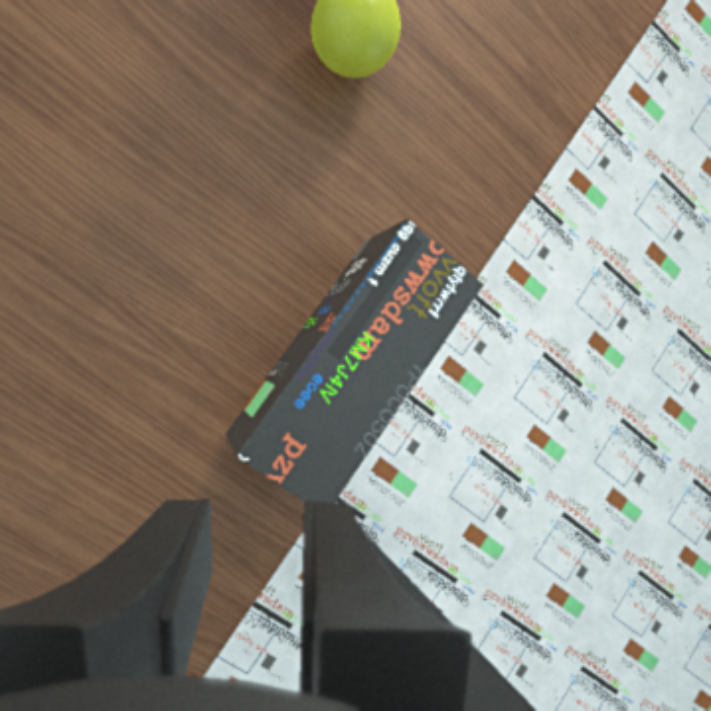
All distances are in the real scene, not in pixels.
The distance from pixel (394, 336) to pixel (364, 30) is 5.5 inches.
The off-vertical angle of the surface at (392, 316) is 90°.
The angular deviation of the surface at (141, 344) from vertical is 90°.
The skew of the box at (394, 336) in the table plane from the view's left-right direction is 53°.
